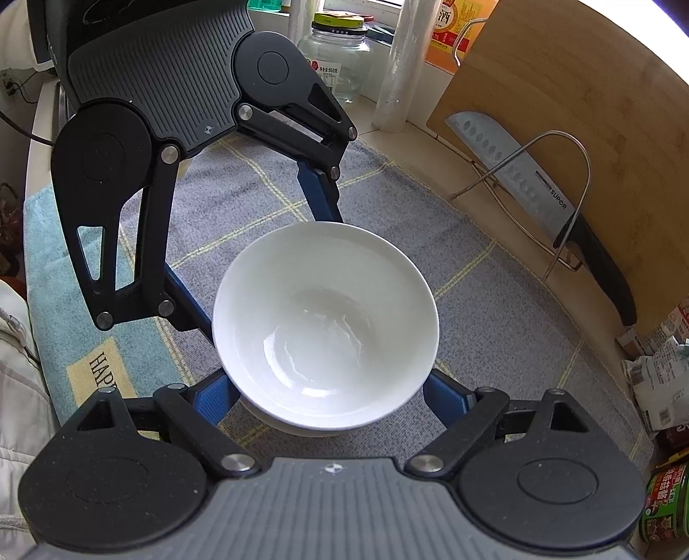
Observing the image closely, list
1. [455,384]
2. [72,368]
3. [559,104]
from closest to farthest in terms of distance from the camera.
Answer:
1. [455,384]
2. [72,368]
3. [559,104]

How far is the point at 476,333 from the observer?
0.253 metres

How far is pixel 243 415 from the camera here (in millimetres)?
195

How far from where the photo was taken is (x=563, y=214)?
250mm

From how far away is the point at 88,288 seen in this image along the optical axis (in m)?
0.093

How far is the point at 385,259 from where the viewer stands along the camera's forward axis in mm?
164

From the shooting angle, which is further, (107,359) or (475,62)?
(475,62)

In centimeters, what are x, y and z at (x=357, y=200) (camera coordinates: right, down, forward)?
(2.4, -9.4, 31.8)

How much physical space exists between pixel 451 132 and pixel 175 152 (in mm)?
313

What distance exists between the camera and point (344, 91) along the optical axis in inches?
16.44

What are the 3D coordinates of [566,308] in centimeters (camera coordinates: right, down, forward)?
(25.4, 1.6, 28.5)

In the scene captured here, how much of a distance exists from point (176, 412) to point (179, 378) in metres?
0.144

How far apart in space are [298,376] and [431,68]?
0.439 meters

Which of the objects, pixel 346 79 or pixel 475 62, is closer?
pixel 475 62

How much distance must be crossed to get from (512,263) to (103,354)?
387 millimetres

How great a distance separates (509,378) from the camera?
0.234m

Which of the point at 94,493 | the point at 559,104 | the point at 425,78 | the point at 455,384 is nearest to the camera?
the point at 94,493

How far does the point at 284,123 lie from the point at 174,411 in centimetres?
12.9

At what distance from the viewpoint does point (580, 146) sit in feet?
0.664

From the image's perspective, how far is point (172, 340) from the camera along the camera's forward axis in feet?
0.701

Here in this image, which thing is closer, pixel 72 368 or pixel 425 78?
pixel 72 368

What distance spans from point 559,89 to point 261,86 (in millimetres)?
293

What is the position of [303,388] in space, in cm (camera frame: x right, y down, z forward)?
(-1.4, 4.4, 14.6)
